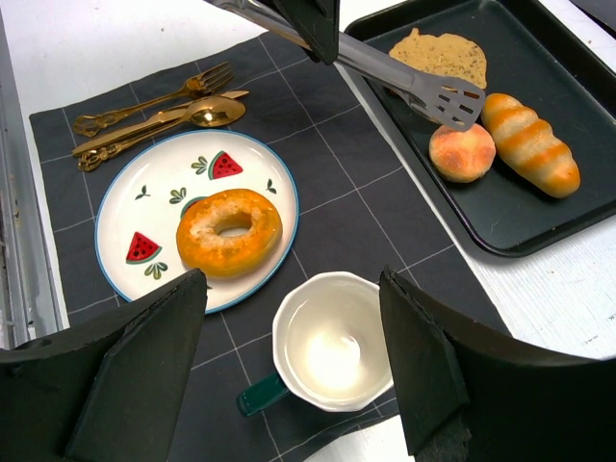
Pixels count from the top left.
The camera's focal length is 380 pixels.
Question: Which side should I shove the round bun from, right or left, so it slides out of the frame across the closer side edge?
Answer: Left

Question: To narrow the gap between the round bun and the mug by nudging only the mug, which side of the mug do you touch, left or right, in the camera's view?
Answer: Left

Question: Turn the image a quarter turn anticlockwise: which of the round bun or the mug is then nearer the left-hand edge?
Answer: The round bun

